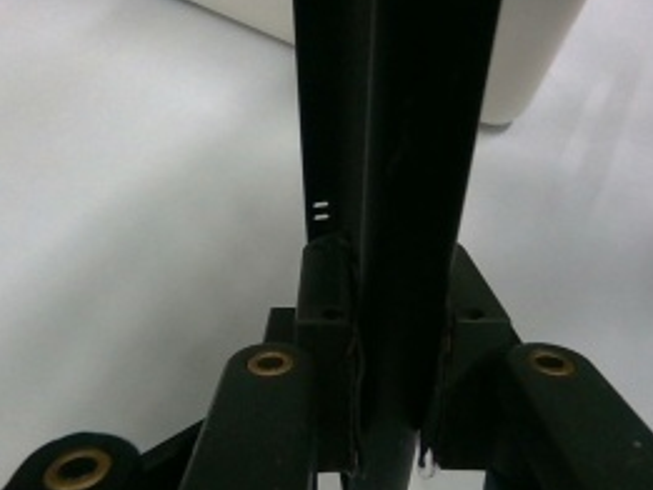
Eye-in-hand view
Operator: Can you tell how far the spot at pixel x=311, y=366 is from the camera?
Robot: The camera is 71 millimetres from the spot at pixel x=311, y=366.
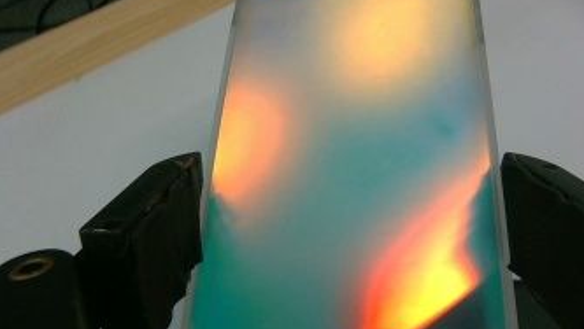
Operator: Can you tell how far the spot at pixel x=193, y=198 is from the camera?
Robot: The camera is 90 millimetres from the spot at pixel x=193, y=198.
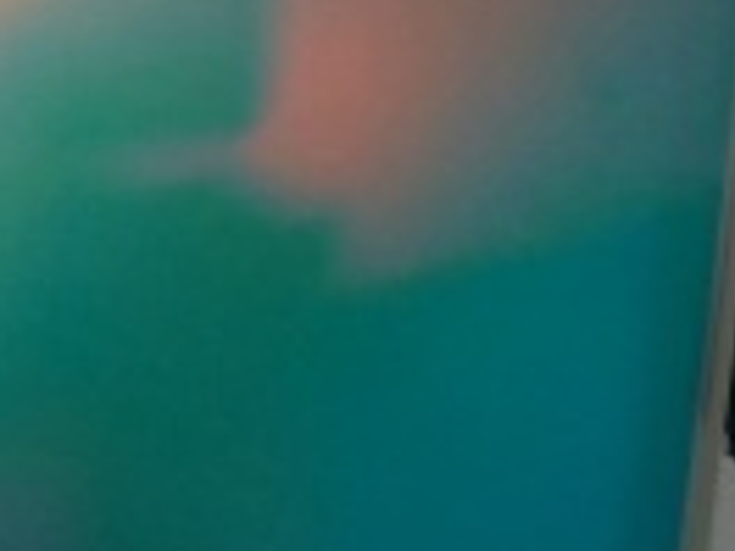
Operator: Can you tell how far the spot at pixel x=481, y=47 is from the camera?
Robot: The camera is 90 millimetres from the spot at pixel x=481, y=47.
